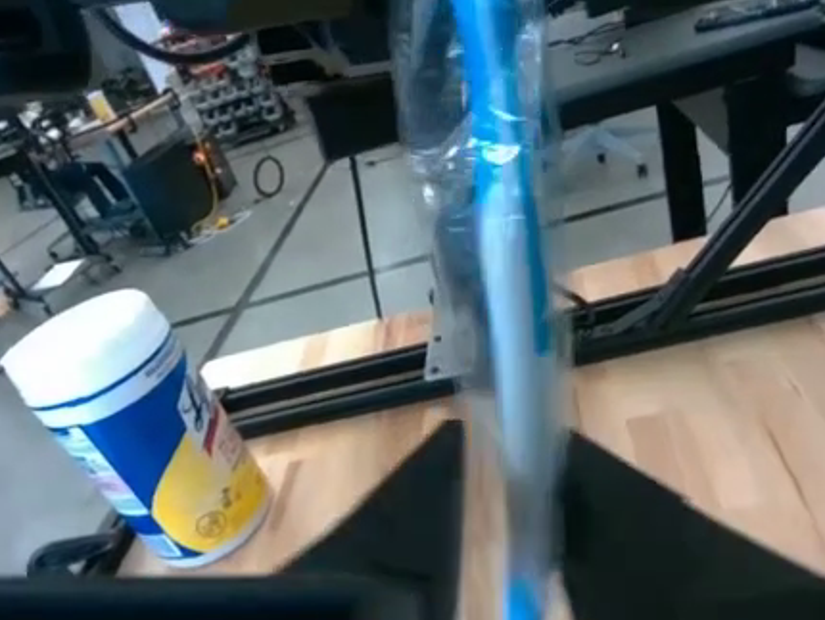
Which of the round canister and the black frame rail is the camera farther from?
The black frame rail, I'd say.
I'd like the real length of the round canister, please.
That's around 0.231 meters.
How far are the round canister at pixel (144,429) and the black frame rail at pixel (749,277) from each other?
Around 0.575 meters.
